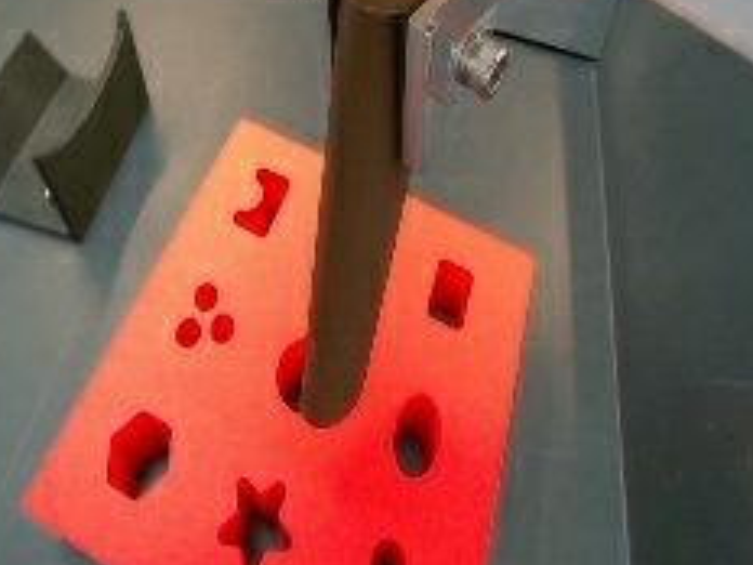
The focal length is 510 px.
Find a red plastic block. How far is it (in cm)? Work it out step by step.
Position in the image: (189, 465)
Edges: (123, 325), (495, 503)
Size in the image = sqrt((495 - 123)^2 + (503 - 325)^2) = 412 px
Physical size ≈ 22.8 cm
Depth = focal length * physical size / size in the image = 510 * 22.8 / 412 = 28.2 cm
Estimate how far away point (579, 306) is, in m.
0.392
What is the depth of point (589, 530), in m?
0.319
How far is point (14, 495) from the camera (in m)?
0.302
